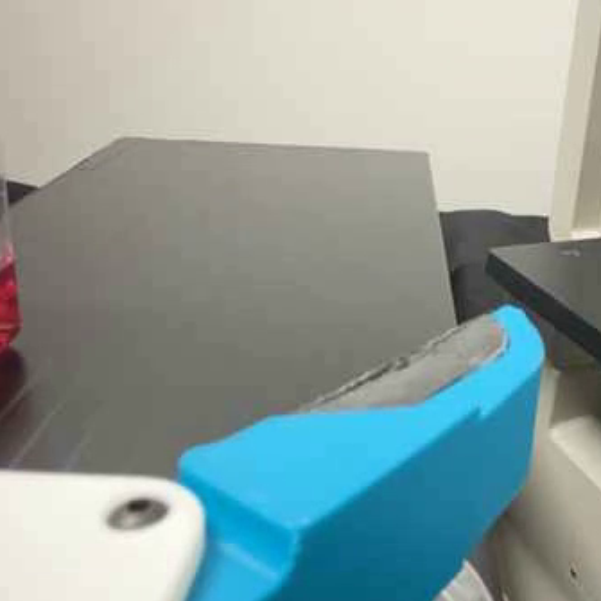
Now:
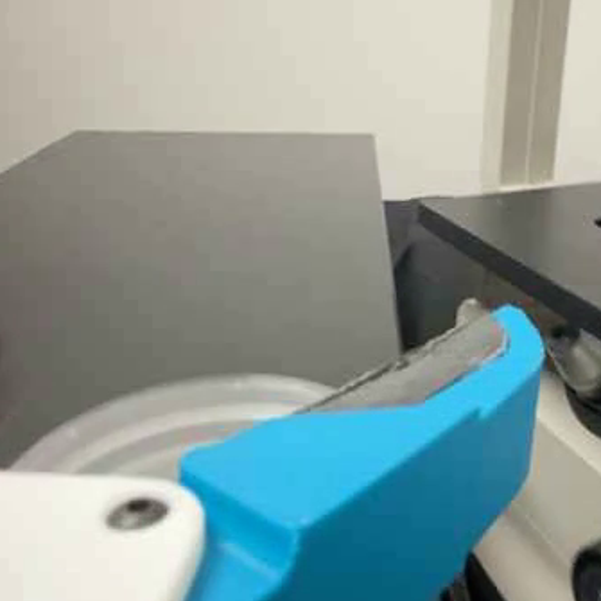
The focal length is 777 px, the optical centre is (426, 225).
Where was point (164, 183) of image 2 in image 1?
[211, 204]
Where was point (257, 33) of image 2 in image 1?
[307, 35]
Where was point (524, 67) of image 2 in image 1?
out of view
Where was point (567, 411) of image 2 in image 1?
out of view
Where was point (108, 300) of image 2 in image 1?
[151, 351]
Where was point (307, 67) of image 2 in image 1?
[356, 72]
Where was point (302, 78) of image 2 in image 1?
[350, 83]
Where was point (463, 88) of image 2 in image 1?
[516, 101]
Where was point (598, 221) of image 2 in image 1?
out of view
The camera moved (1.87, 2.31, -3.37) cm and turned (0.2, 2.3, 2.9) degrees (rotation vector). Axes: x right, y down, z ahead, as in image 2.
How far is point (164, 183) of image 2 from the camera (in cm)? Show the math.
In image 1: (211, 204)
Lens distortion: small
Corrected for the turn = (211, 204) rotated by (-0.2, -2.3, -2.9) degrees = (176, 218)
Shift in y = 218 - 183 = 35 px
Pixels from centre = 218 - 225 = -7 px
Depth = (focal length * move down - pixels from centre * move ahead) / shift = (777 * 2.31 - (-7) * (-3.37)) / 35 = (1794.87 - 23.59) / 35 = 1771.28 / 35 = 50.6 cm
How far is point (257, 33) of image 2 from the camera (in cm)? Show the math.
In image 1: (307, 35)
Lens distortion: small
Corrected for the turn = (307, 35) rotated by (-0.2, -2.3, -2.9) degrees = (266, 44)
Shift in y = 44 - 33 = 11 px
Pixels from centre = 44 - 225 = -181 px
Depth = (focal length * move down - pixels from centre * move ahead) / shift = (777 * 2.31 - (-181) * (-3.37)) / 11 = (1794.87 - 609.97) / 11 = 1184.9 / 11 = 107.7 cm
